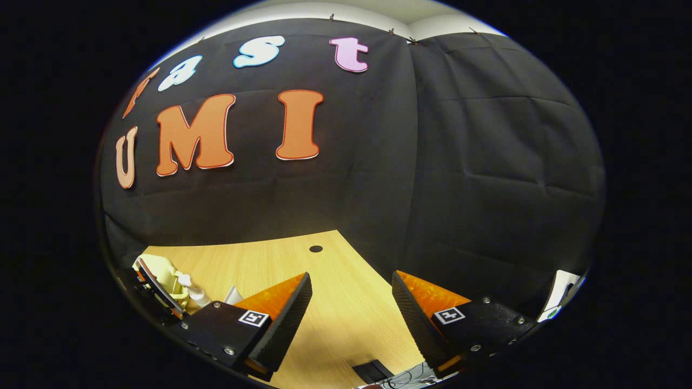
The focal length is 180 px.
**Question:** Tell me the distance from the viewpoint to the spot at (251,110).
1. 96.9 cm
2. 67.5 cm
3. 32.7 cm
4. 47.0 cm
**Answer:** 4

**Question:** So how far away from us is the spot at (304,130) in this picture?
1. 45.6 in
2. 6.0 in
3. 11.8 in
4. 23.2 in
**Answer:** 4

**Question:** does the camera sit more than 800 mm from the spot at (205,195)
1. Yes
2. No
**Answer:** 2

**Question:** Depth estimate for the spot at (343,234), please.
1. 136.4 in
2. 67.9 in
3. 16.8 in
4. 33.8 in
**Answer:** 4

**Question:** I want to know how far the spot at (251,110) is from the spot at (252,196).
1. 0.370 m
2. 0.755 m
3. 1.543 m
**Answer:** 1

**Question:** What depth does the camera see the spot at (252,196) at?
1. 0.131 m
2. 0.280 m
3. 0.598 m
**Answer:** 3

